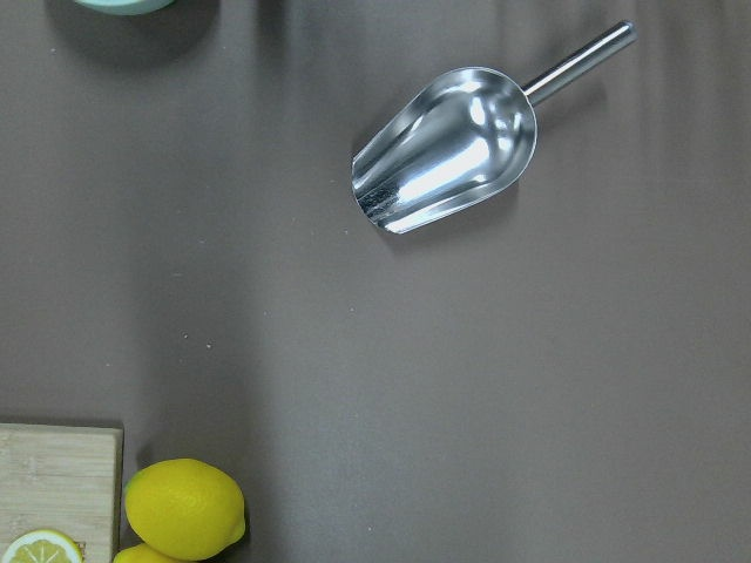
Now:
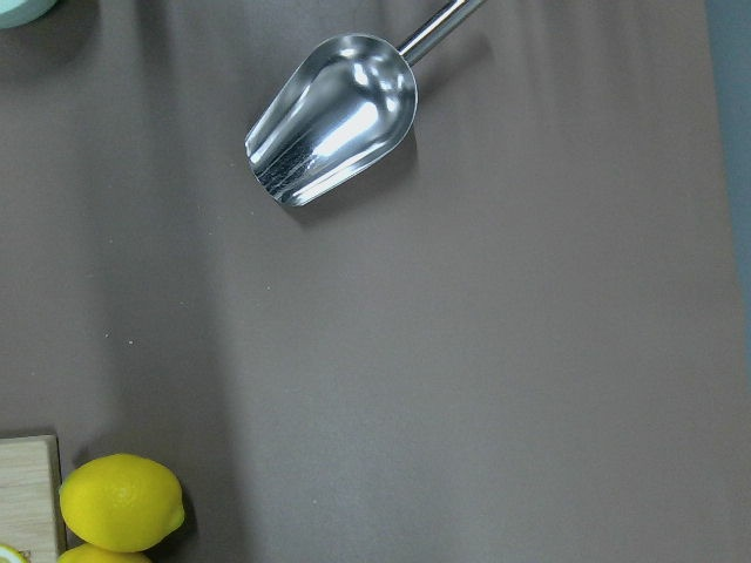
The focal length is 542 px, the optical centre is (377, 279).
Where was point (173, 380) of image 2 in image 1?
[245, 390]
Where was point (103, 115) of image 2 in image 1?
[210, 114]
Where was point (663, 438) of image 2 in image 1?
[720, 510]
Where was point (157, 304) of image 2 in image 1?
[240, 312]
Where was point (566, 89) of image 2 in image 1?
[675, 149]
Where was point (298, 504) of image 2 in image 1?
[352, 529]
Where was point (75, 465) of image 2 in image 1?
[138, 462]
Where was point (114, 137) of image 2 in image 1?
[218, 138]
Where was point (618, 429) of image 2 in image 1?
[678, 496]
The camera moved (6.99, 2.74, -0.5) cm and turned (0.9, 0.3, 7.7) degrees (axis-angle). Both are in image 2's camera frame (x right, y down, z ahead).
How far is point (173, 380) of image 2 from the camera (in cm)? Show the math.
Same point in image 1: (245, 390)
Lens distortion: small
With the camera's turn undone = (245, 390) rotated by (-0.9, -0.3, -7.7) degrees = (258, 416)
Disparity in x = 258 - 173 = 85 px
Pixels from centre = 258 - 377 = -119 px
Depth = (focal length * move right - pixels from centre * move ahead) / disparity = (542 * 6.99 - (-119) * (-0.5)) / 85 = (3788.58 - 59.5) / 85 = 3729.08 / 85 = 43.9 cm
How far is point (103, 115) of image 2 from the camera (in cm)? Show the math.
Same point in image 1: (210, 114)
Lens distortion: small
With the camera's turn undone = (210, 114) rotated by (-0.9, -0.3, -7.7) degrees = (188, 147)
Disparity in x = 188 - 103 = 85 px
Pixels from centre = 188 - 377 = -189 px
Depth = (focal length * move right - pixels from centre * move ahead) / disparity = (542 * 6.99 - (-189) * (-0.5)) / 85 = (3788.58 - 94.5) / 85 = 3694.08 / 85 = 43.5 cm
